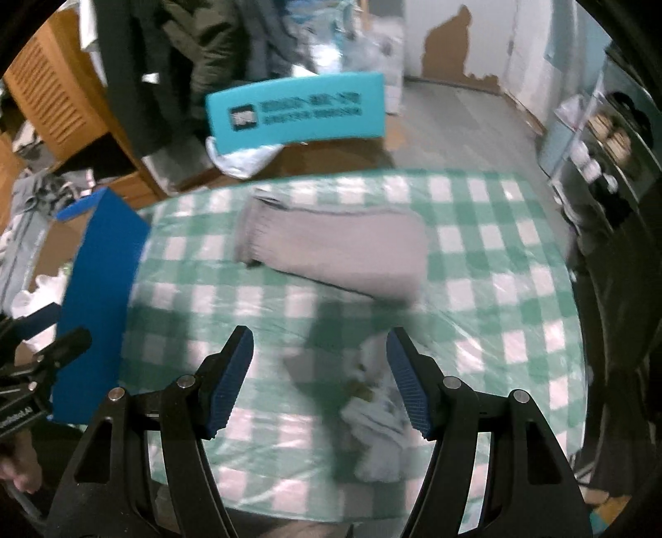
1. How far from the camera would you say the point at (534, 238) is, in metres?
0.246 m
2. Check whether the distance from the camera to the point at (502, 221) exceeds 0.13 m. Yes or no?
yes
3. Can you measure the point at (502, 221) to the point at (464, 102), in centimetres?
126.8 cm
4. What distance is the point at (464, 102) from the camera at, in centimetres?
102.6 cm
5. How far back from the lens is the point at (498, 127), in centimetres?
91.4 cm
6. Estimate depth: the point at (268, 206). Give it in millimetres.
260 mm
